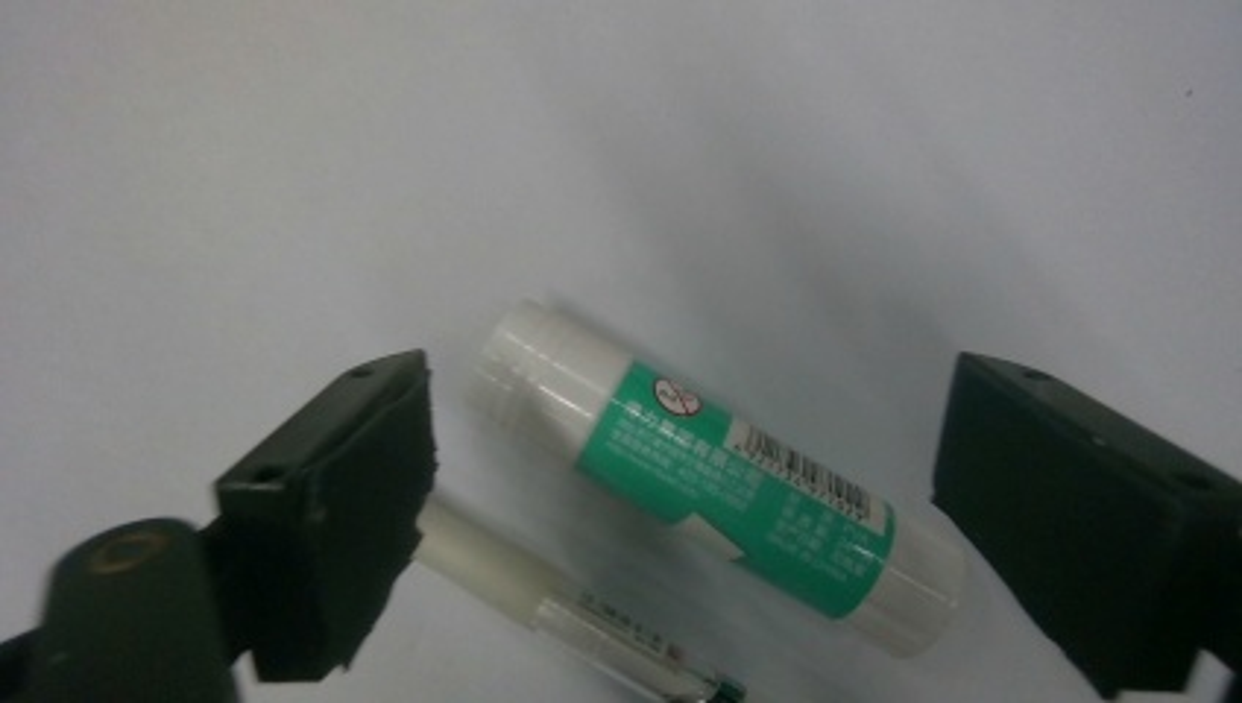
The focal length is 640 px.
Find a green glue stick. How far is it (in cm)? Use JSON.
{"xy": [777, 514], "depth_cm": 11.3}
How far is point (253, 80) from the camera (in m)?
0.154
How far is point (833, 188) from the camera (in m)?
0.150
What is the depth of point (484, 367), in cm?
12.1
